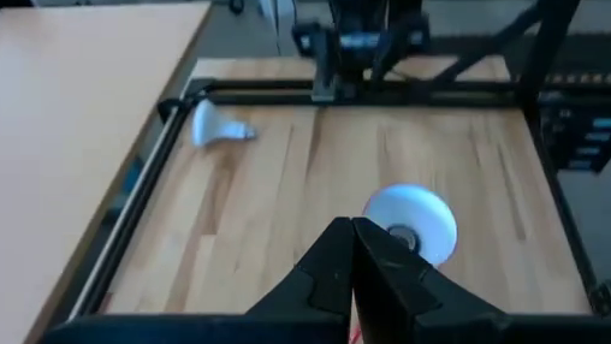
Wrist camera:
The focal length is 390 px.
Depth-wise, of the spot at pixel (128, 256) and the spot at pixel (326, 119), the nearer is the spot at pixel (128, 256).
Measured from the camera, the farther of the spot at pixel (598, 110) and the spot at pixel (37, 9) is the spot at pixel (37, 9).
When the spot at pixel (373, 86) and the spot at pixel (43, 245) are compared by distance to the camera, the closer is the spot at pixel (43, 245).
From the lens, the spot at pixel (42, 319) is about 0.612m away.
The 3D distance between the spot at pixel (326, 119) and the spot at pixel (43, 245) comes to 0.579m.
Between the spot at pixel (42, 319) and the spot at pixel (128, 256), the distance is 0.147m.
